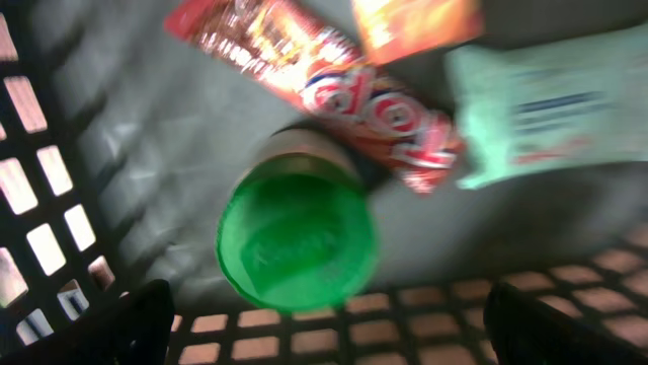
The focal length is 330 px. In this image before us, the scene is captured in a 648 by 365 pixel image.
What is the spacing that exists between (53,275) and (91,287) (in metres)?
0.026

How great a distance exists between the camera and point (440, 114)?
7.48 inches

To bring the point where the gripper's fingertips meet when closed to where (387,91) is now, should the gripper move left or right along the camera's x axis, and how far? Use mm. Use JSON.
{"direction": "right", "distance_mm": 34}

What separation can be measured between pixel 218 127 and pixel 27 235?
0.108 metres

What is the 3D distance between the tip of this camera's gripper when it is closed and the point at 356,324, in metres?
0.123

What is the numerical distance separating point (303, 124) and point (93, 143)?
126 mm

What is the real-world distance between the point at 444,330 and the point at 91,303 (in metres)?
0.209

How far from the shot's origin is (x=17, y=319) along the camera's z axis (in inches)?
5.96

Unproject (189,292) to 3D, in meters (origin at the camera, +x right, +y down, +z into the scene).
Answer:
(-0.098, 0.078, 0.234)

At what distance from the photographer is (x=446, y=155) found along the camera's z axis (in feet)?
0.628

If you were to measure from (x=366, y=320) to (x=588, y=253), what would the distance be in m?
0.164

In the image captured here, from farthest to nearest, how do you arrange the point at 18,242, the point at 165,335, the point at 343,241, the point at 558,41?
the point at 558,41
the point at 18,242
the point at 343,241
the point at 165,335

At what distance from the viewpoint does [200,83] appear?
0.189 meters

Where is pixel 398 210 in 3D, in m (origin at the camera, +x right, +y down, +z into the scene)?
(0.048, 0.018, 0.218)

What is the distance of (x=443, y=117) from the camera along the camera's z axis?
19.1cm

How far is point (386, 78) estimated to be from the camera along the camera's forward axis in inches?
7.08

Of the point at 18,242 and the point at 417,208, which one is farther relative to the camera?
the point at 417,208

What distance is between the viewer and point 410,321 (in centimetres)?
20.2

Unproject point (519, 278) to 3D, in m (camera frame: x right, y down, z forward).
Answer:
(0.131, 0.064, 0.221)

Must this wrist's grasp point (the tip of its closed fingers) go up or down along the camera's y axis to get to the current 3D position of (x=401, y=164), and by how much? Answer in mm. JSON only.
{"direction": "up", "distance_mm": 44}

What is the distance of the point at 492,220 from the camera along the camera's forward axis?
0.727ft

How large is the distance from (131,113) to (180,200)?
60 millimetres

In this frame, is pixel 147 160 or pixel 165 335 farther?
pixel 147 160

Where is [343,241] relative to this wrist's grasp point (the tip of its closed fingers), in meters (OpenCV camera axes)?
(0.008, -0.011, 0.030)

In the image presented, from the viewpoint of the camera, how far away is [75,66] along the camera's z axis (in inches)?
7.13

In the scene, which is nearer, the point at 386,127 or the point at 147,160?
the point at 386,127

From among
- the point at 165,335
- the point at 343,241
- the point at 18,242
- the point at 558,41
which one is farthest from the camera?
the point at 558,41
